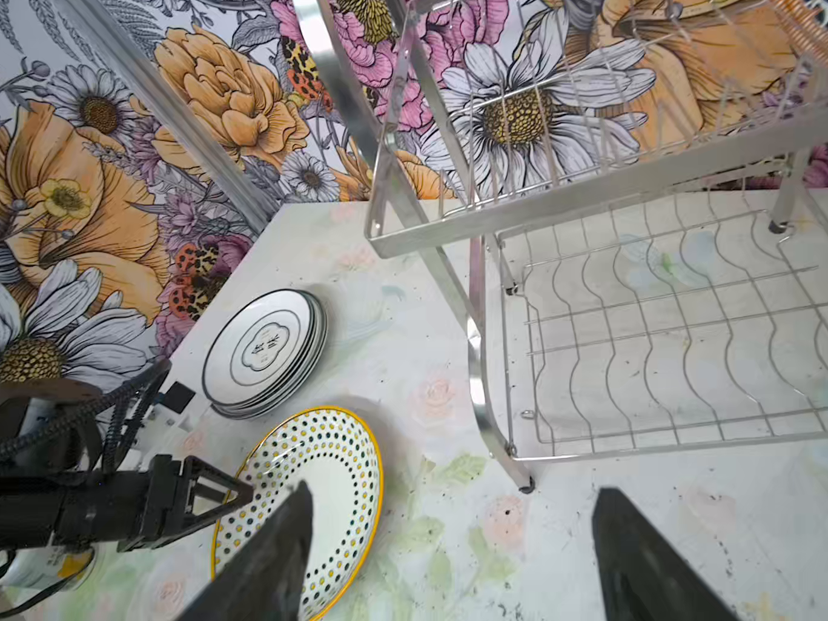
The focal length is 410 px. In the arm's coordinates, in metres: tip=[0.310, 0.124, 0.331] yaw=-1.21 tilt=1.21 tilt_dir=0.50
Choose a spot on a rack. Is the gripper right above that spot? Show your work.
Rack: at (575, 202)
Going straight down, the gripper lands at: (586, 615)
Offset right in the picture ~ 0.047 m (measured in the arm's xy plane; from this camera angle, the point appears left of the landing spot)
Offset up in the picture ~ 0.089 m
Picture right, in the arm's axes = (cos(yaw), sin(yaw)) = (cos(-1.21), sin(-1.21)) = (0.353, -0.936)
Picture up, in the arm's axes = (-sin(yaw), cos(yaw)) = (0.936, 0.353)
Move = offset right * picture right + offset up * picture up = 0.047 * (0.353, -0.936) + 0.089 * (0.936, 0.353) = (0.100, -0.013) m
Goal = tip + move = (0.310, 0.124) + (0.100, -0.013) = (0.410, 0.111) m
Distance to move = sqrt(0.100**2 + (-0.013)**2) = 0.101 m
Lined up (within 0.02 m)? 0.101 >= 0.02, so no
